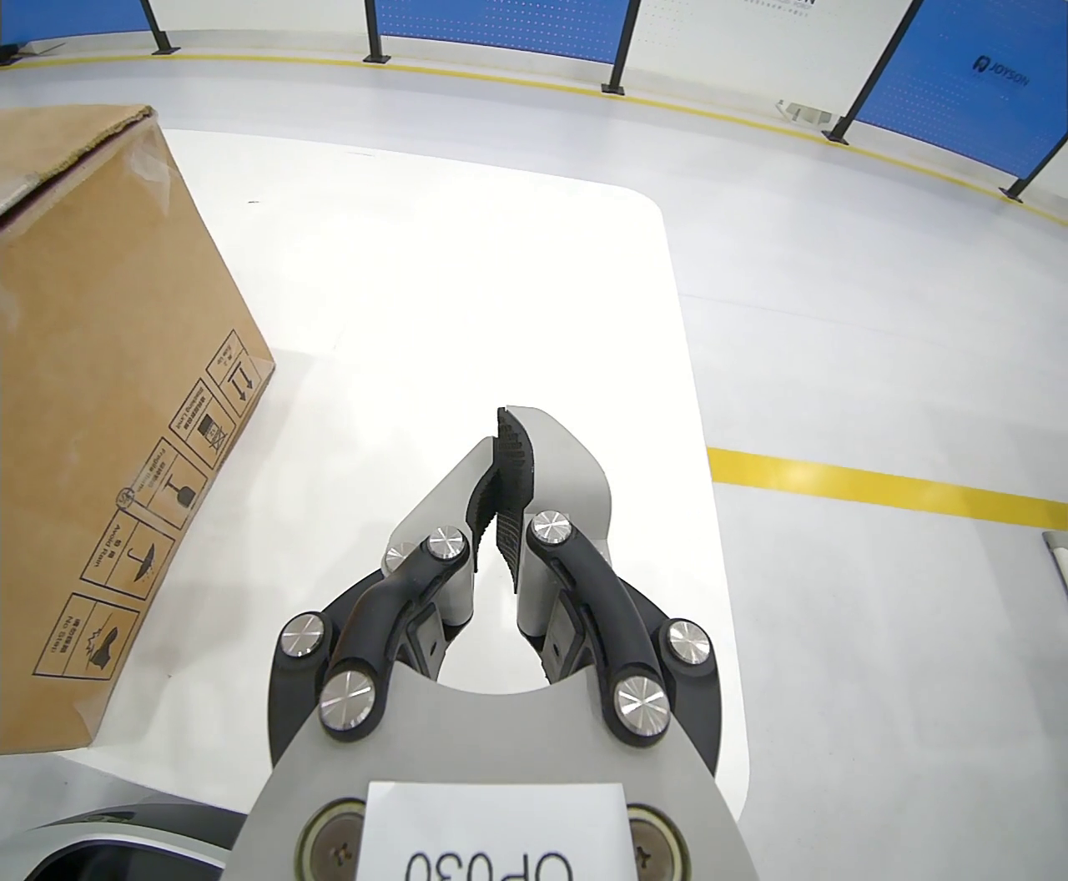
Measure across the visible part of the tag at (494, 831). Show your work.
Physical size ≈ 3.3 cm
Edges: (363, 831), (629, 831)
Size in pixels = 629 − 363 = 266 px
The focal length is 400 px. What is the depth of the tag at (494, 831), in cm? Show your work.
Distance from the camera = focal length × physical size ÷ size in pixels = 400 × 3.3 ÷ 266 = 5.0 cm
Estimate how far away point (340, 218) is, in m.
0.397
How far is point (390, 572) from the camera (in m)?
0.084
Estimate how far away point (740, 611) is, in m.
0.814
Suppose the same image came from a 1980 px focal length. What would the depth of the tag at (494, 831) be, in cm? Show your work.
Distance from the camera = focal length × physical size ÷ size in pixels = 1980 × 3.3 ÷ 266 = 24.6 cm
